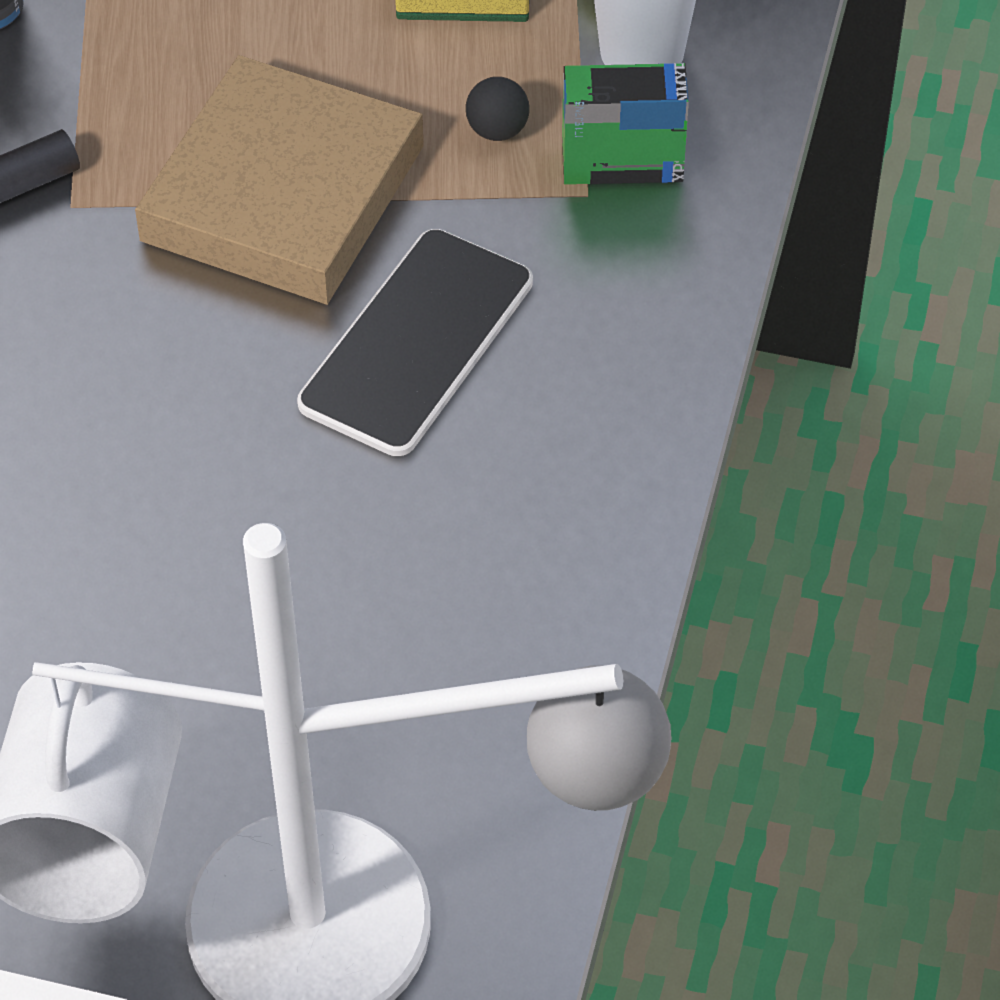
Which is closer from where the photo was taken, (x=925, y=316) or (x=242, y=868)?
(x=242, y=868)

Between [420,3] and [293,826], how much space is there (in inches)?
26.39

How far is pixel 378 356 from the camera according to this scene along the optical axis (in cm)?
178.2

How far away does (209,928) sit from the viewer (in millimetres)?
1555

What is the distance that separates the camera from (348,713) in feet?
4.567

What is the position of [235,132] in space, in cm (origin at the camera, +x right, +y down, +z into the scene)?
(-16.2, -22.5, 185.5)

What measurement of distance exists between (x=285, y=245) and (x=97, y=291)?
119mm

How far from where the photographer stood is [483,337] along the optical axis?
1790mm

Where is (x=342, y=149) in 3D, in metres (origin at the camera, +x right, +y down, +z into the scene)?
(-0.096, -0.213, 1.846)

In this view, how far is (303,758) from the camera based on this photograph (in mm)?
1425

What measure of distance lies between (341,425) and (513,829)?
0.922 ft

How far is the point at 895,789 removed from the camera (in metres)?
2.666

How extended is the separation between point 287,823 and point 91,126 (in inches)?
23.67

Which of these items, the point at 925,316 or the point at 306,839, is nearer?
the point at 306,839

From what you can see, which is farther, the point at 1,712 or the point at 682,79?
the point at 682,79

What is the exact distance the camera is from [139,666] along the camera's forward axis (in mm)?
1665

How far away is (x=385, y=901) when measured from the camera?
1.564 meters
